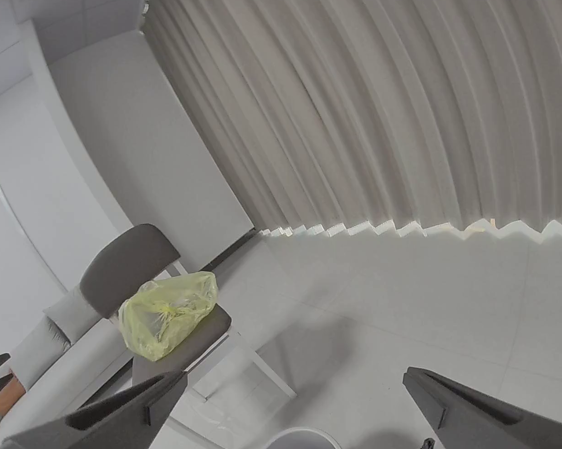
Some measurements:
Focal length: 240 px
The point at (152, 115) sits 228.1cm from the camera.
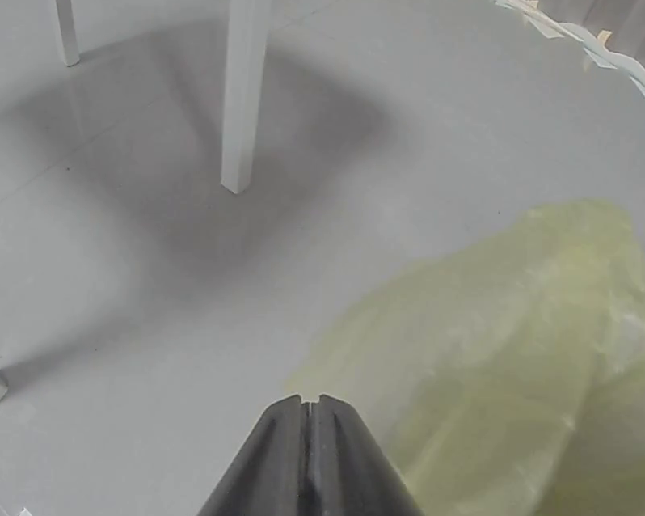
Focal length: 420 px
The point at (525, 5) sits 103.2cm from the camera.
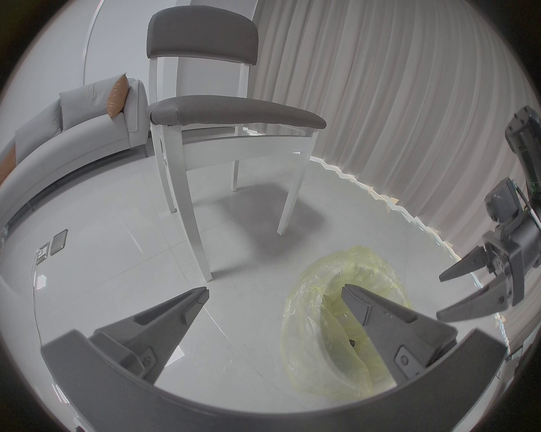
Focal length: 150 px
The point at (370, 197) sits 109.6cm from the camera.
